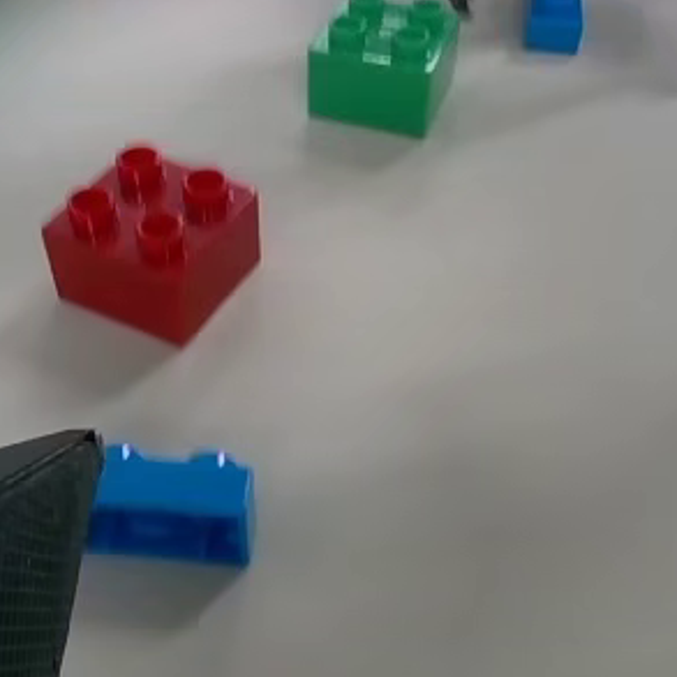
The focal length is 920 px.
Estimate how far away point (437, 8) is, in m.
0.232
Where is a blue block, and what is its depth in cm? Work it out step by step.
Pixel: (158, 509)
Edges: (168, 556), (177, 460)
Apparent span = sqrt((177 - 168)^2 + (556 - 460)^2) = 96 px
Physical span ≈ 1.6 cm
Depth = focal length * physical span / apparent span = 920 * 1.6 / 96 = 15.3 cm
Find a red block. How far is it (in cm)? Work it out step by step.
Pixel: (149, 246)
Edges: (68, 206), (246, 276)
Apparent span = sqrt((246 - 68)^2 + (276 - 206)^2) = 191 px
Physical span ≈ 3.8 cm
Depth = focal length * physical span / apparent span = 920 * 3.8 / 191 = 18.3 cm
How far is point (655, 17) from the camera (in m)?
0.265
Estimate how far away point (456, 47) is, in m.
0.243
